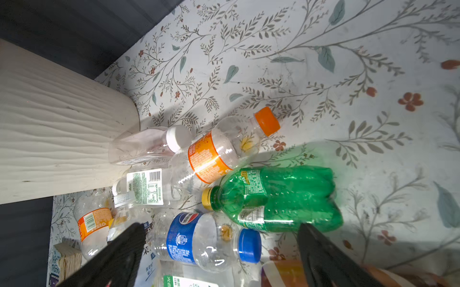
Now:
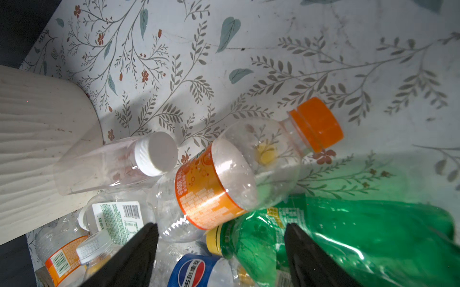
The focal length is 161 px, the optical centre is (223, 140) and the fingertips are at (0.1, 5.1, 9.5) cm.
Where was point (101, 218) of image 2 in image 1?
[131, 184]
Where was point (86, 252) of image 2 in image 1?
[120, 199]
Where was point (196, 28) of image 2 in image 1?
[213, 69]
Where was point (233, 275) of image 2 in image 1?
[214, 219]
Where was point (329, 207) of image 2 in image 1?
[274, 168]
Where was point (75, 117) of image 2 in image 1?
[127, 116]
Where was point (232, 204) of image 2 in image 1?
[222, 164]
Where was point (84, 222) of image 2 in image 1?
[117, 189]
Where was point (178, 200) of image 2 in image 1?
[189, 158]
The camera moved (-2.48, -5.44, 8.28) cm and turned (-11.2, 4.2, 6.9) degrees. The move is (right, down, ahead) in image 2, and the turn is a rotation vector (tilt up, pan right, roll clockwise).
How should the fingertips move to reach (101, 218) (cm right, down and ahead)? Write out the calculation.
Same point in image 1: (131, 184)
Lens distortion: small
Without the rotation = (131, 184) rotated by (11.2, -4.2, -6.9) degrees = (123, 164)
Disparity in y = 164 - 218 = -54 px
Pixels from centre = 164 - 140 = 24 px
Depth = (focal length × move down - pixels from centre × move ahead) / disparity = (161 × (-5.44) - 24 × 8.28) / (-54) = (-875.84 - 198.72) / (-54) = -1074.56 / (-54) = 19.9 cm
Right of the camera ≈ -15.0 cm
Down from the camera ≈ 9.1 cm
From the fingertips = (right, down, depth) - fingertips = (-15.0, 9.1, 19.9) - (0.1, 5.1, 9.5) = (-15.1, 4.0, 10.4) cm
Would closing now pinch that exact spot? no
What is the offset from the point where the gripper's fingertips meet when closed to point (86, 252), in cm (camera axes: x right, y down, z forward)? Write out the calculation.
Same point in image 1: (120, 199)
Lens distortion: small
Without the rotation = (120, 199) rotated by (11.2, -4.2, -6.9) degrees = (115, 180)
Disparity in y = 180 - 252 = -72 px
Pixels from centre = 180 - 140 = 40 px
Depth = (focal length × move down - pixels from centre × move ahead) / disparity = (161 × (-5.44) - 40 × 8.28) / (-72) = (-875.84 - 331.2) / (-72) = -1207.04 / (-72) = 16.8 cm
Right of the camera ≈ -14.2 cm
Down from the camera ≈ 10.9 cm
From the fingertips = (right, down, depth) - fingertips = (-14.2, 10.9, 16.8) - (0.1, 5.1, 9.5) = (-14.3, 5.8, 7.3) cm
Would closing now pinch that exact spot? no
